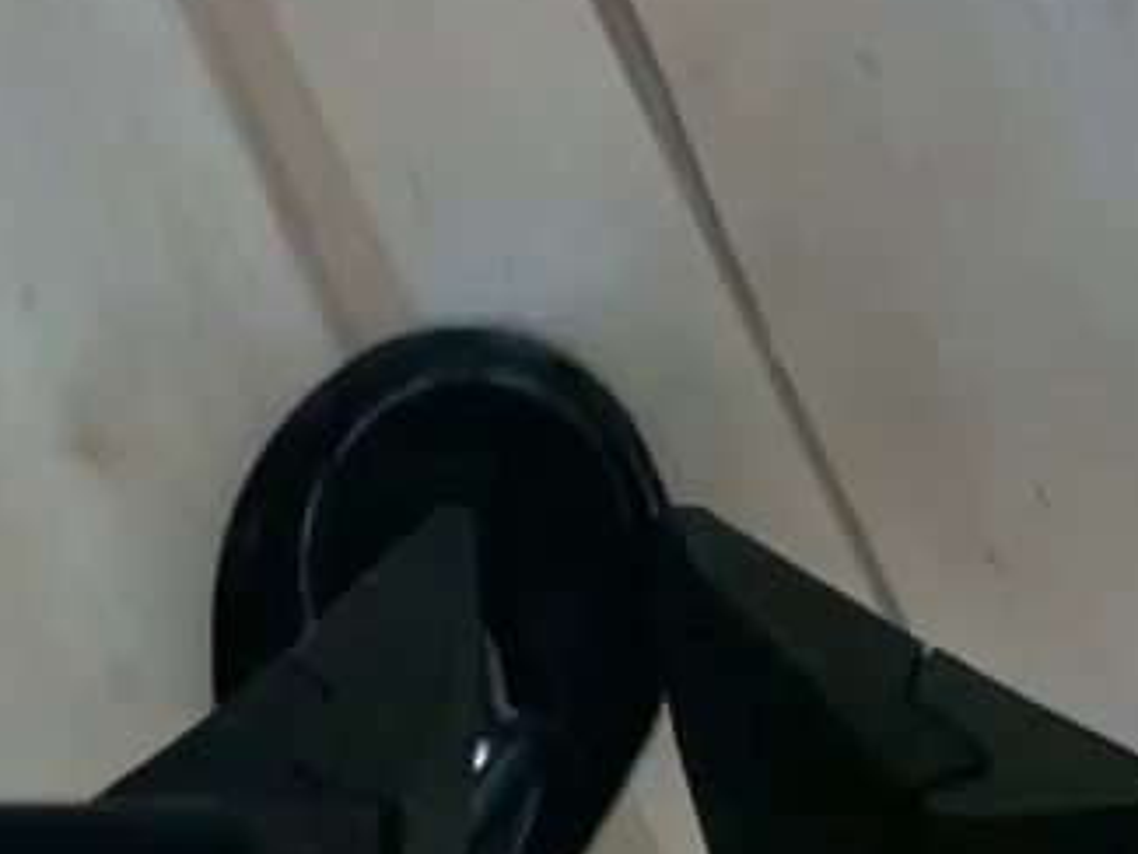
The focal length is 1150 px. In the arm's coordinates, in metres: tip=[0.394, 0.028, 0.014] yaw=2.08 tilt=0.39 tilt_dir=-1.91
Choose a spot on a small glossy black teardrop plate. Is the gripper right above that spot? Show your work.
Small glossy black teardrop plate: at (569, 530)
Where the gripper would land: (620, 535)
Error right in the image ≈ -0.006 m
Error up in the image ≈ 0.000 m
Image right, in the arm's axes = (cos(yaw), sin(yaw)) = (cos(2.08), sin(2.08)) = (-0.487, 0.873)
Image up, in the arm's axes = (-sin(yaw), cos(yaw)) = (-0.873, -0.487)
Move = error right × image right + error up × image up = -0.006 × (-0.487, 0.873) + 0.000 × (-0.873, -0.487) = (0.003, -0.005) m
Target = tip + move = (0.394, 0.028) + (0.003, -0.005) = (0.397, 0.023) m
Distance to move = √(0.003² + (-0.005)²) = 0.006 m
Lined up (within 0.02 m)? 0.006 < 0.02, so yes
